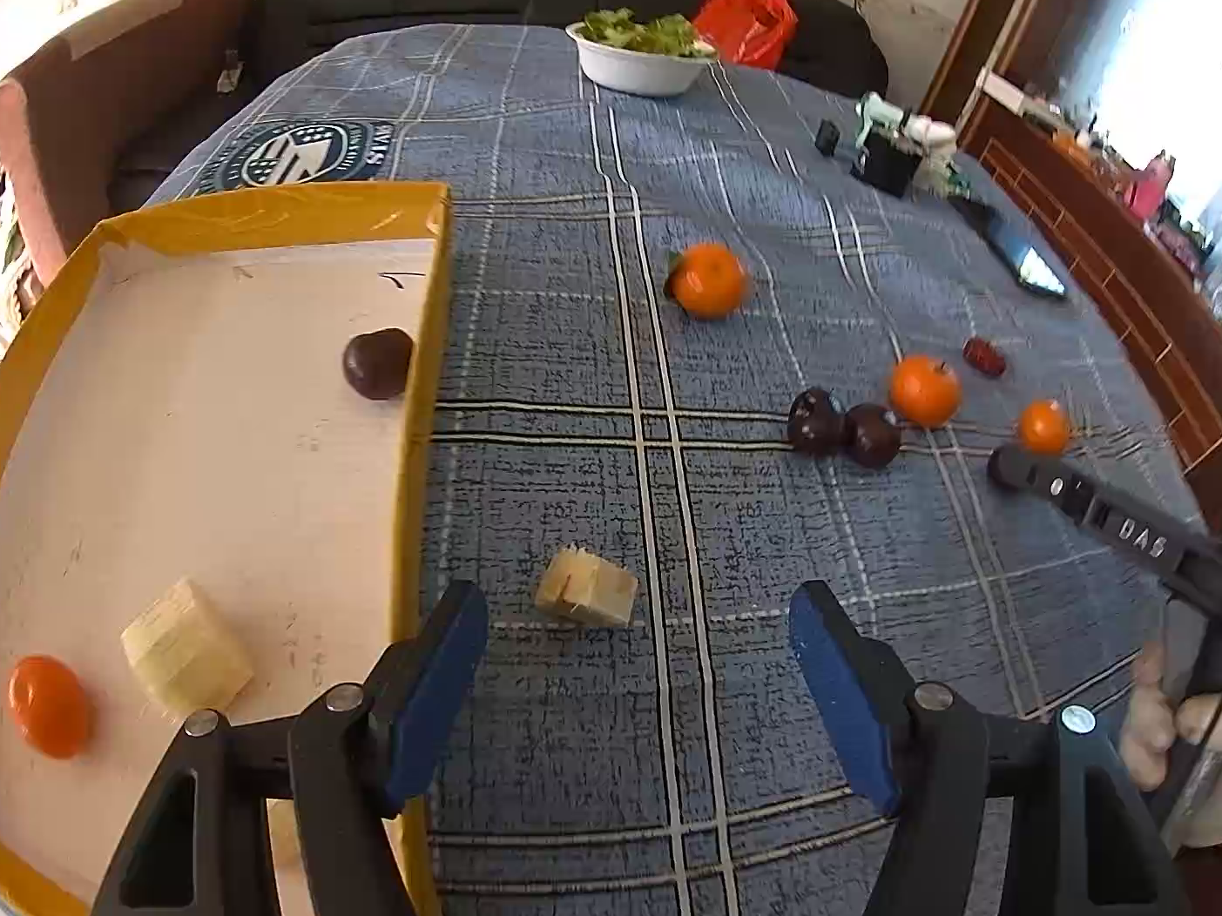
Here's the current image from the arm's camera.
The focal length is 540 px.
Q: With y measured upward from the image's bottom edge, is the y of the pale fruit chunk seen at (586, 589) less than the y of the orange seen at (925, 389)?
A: yes
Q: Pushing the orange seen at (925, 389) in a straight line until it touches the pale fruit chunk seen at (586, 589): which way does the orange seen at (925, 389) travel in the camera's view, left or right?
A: left
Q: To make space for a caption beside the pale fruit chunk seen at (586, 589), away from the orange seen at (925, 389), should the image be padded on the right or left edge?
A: left
